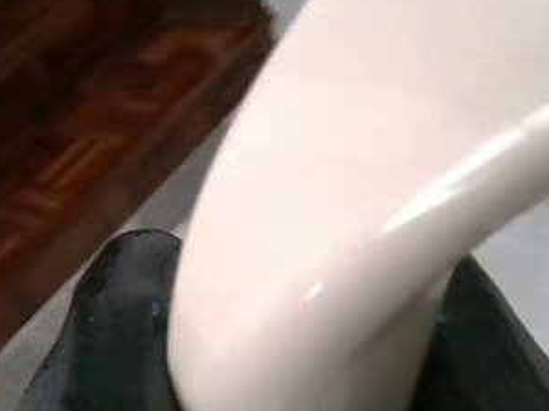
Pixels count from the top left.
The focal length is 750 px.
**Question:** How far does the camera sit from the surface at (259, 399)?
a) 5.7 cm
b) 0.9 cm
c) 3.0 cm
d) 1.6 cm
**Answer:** a) 5.7 cm

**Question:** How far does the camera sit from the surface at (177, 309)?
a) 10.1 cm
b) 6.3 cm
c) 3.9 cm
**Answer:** b) 6.3 cm

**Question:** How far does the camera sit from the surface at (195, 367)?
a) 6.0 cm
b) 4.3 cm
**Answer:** a) 6.0 cm

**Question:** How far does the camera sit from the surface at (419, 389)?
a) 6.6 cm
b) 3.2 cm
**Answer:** a) 6.6 cm

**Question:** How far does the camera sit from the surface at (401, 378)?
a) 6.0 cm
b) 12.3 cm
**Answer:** a) 6.0 cm

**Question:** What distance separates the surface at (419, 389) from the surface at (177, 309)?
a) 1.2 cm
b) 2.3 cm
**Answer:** b) 2.3 cm

